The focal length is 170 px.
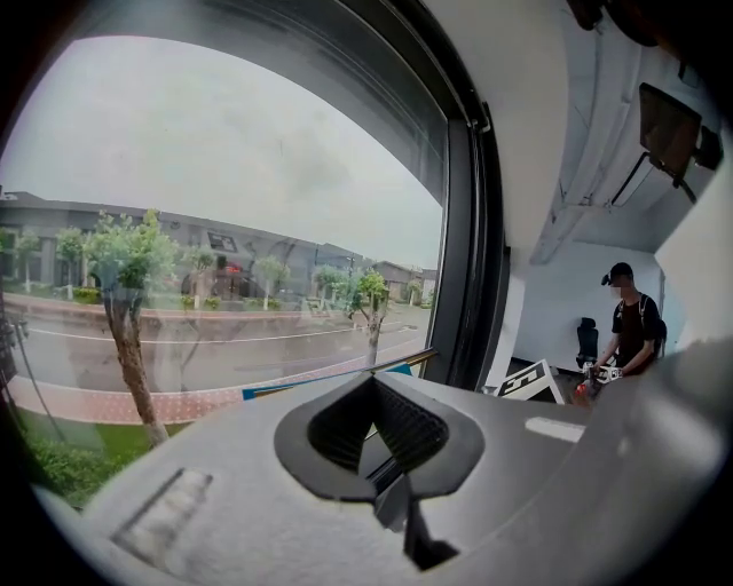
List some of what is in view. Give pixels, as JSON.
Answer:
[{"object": "glass", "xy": [230, 229]}]

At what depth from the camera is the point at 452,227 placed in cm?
34.8

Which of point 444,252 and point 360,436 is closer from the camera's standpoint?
point 360,436

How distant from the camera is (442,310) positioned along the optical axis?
0.356m

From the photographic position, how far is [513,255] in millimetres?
1706

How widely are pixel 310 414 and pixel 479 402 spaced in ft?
0.240

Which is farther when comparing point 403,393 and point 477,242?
point 477,242

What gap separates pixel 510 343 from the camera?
80.24 inches

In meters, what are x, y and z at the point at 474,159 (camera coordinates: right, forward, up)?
(0.251, 0.313, 0.310)

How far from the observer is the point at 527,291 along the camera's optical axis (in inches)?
81.33

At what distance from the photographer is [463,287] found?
13.07 inches

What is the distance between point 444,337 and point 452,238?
0.215 metres

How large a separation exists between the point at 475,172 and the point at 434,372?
47.0 centimetres

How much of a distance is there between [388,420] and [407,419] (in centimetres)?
1.7

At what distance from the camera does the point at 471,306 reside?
1.062ft

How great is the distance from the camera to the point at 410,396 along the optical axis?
74 mm

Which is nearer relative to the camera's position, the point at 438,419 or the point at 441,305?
the point at 438,419

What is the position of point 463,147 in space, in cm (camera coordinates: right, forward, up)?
(23.4, 32.3, 35.5)
